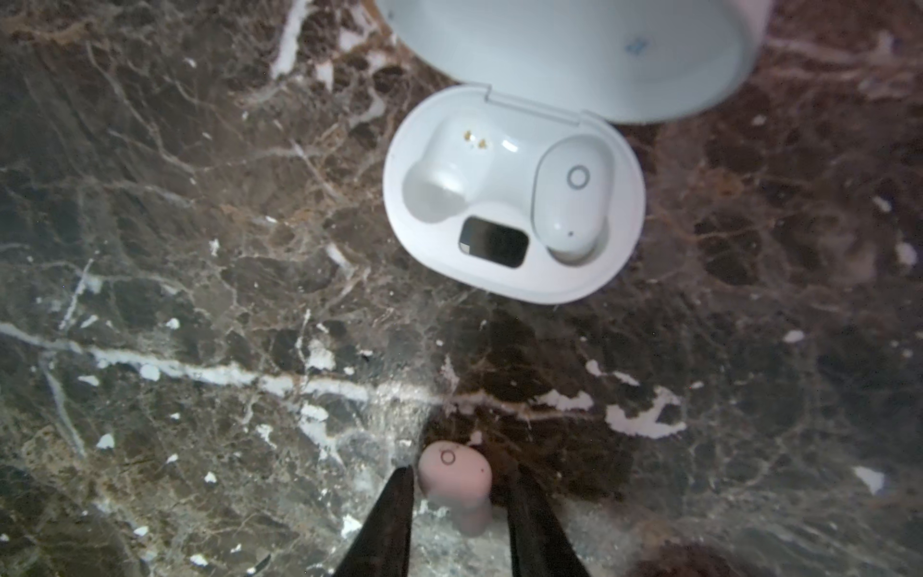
### How far is the white charging case at <515, 200> from me, looking through this camera? Report lengths in mm. No need to be exact.
approximately 73 millimeters

### How wide is the pale pinkish-white earbud at <455, 479>, so I know how far to open the claw? Report lengths in mm. No need to be exact.
approximately 19 millimeters

### So how long's the pale pinkish-white earbud at <455, 479>? Report lengths in mm. No need to be exact.
approximately 28 millimeters

### What's the straight distance from the white charging case at <515, 200> over to the pale pinkish-white earbud at <455, 479>? Report lengths in mm. No need to be exact.
approximately 72 millimeters

### Could you estimate how far the pale pinkish-white earbud at <455, 479> is from the camera? Report lengths in mm. No need to be exact.
approximately 91 millimeters

